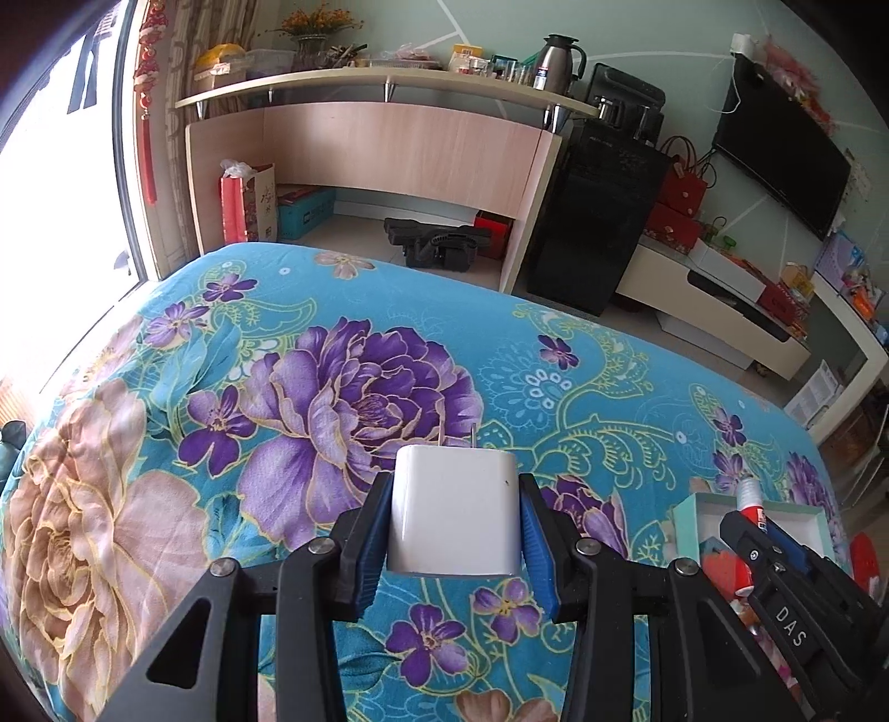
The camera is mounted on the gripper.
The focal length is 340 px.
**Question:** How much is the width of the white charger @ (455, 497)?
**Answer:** 3.8 centimetres

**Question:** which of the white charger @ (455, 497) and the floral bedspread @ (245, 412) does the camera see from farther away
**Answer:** the floral bedspread

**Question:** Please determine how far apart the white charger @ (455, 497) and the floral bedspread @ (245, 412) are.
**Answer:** 20.1 centimetres

